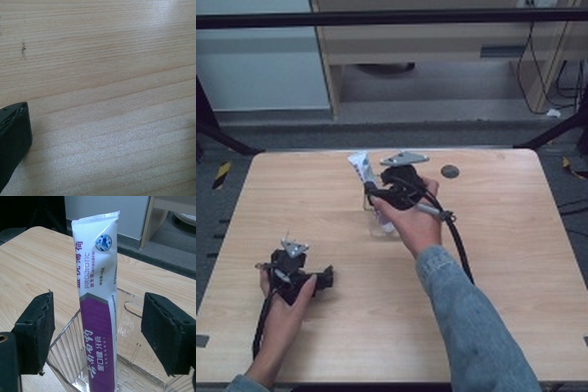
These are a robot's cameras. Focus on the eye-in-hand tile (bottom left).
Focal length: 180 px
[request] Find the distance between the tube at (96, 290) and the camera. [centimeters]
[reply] 15cm.
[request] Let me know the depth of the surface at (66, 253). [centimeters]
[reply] 40cm.
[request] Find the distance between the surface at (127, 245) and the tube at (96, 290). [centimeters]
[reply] 139cm.
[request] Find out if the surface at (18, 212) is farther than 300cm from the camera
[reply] No.
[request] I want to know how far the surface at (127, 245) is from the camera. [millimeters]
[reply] 1460mm.
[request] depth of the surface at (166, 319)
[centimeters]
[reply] 8cm.
